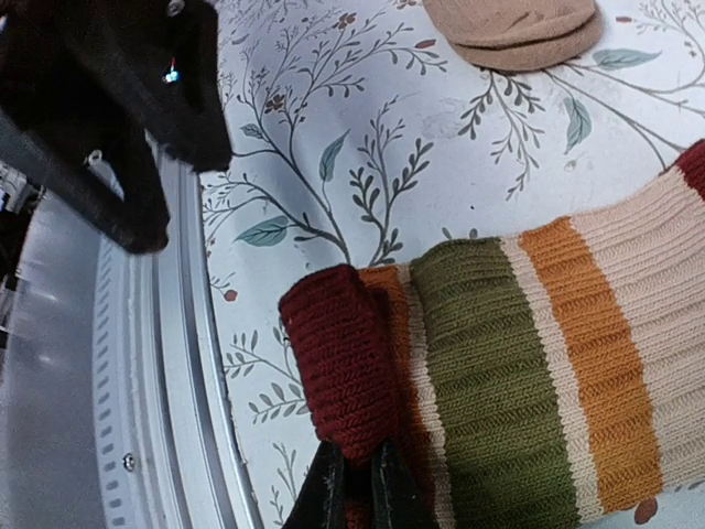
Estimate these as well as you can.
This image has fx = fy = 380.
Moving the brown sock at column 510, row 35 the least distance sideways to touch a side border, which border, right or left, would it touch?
right
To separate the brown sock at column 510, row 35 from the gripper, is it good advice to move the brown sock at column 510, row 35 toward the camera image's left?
no
